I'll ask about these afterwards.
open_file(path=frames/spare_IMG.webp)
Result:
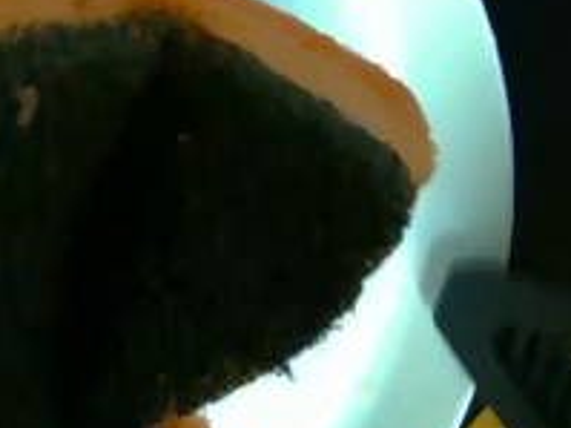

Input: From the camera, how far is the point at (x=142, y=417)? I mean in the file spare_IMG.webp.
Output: I'd estimate 8.2 cm.
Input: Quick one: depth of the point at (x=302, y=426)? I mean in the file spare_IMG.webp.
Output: Somewhere near 21.3 cm.
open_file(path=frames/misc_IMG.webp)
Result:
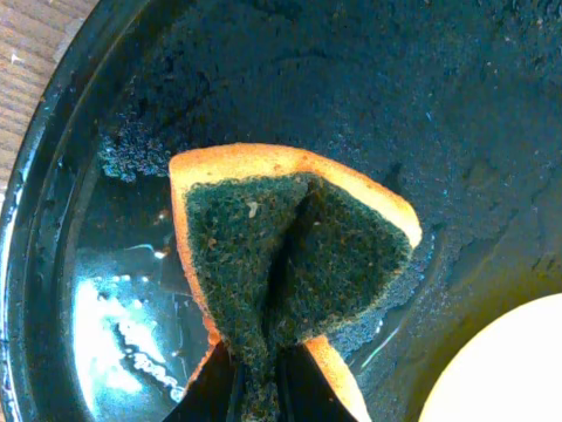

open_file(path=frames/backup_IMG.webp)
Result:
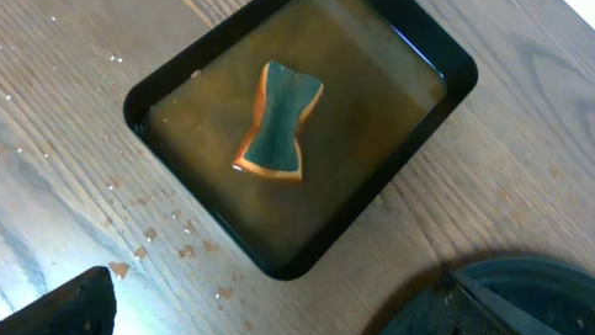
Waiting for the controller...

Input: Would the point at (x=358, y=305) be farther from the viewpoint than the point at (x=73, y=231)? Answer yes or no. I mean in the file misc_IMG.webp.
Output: No.
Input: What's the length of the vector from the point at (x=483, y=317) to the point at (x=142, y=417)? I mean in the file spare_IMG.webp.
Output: It's about 12.6 cm.
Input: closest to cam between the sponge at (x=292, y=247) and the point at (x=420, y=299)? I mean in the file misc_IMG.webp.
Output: Going with the sponge at (x=292, y=247).
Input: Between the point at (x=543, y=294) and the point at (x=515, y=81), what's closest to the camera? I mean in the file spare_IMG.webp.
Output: The point at (x=543, y=294) is closer to the camera.
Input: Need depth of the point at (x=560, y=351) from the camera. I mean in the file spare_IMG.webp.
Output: Close to 19.7 cm.
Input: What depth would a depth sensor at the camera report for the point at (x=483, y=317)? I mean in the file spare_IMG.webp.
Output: About 19.8 cm.
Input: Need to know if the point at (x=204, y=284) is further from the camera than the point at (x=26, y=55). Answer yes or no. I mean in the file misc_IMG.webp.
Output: No.
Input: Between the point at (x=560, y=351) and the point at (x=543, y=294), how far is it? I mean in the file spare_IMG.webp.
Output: Roughly 1.6 cm in a straight line.
